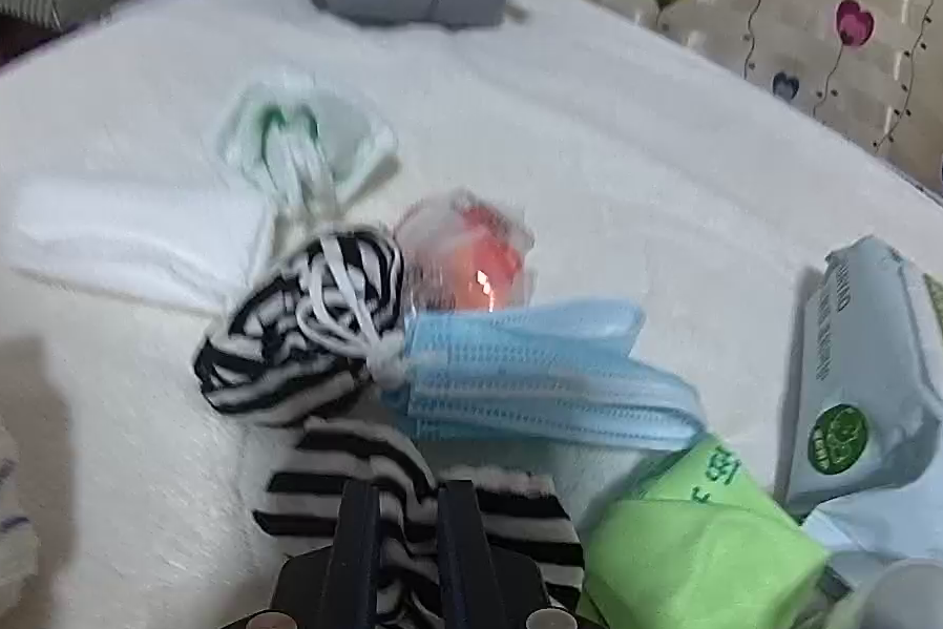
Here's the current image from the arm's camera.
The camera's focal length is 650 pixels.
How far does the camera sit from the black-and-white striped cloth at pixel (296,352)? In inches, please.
6.6 in
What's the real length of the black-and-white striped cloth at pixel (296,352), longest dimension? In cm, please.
6.5 cm
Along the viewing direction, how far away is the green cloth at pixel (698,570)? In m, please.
0.138 m
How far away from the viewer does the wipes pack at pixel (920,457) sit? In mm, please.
129 mm
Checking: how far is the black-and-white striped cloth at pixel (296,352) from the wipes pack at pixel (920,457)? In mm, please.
172 mm
